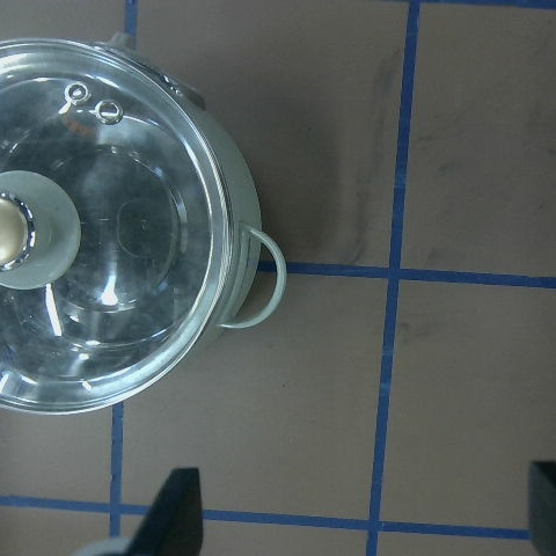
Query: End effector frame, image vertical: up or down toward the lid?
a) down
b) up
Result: b
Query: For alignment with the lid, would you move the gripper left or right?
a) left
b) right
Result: a
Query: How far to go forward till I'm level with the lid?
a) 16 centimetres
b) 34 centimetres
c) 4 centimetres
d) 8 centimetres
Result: a
